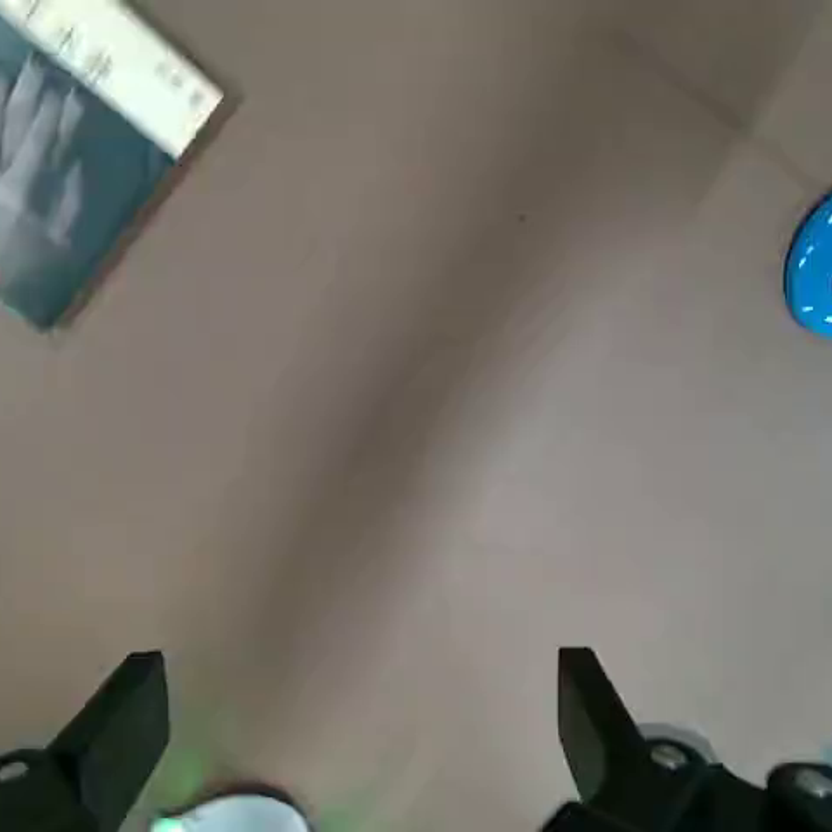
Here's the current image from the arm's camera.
The end effector points straight at the book at 19,129 after shifting 10in to the left and 8in up.
The approach-axis offset between the TCP and the book at 19,129 is 12in.
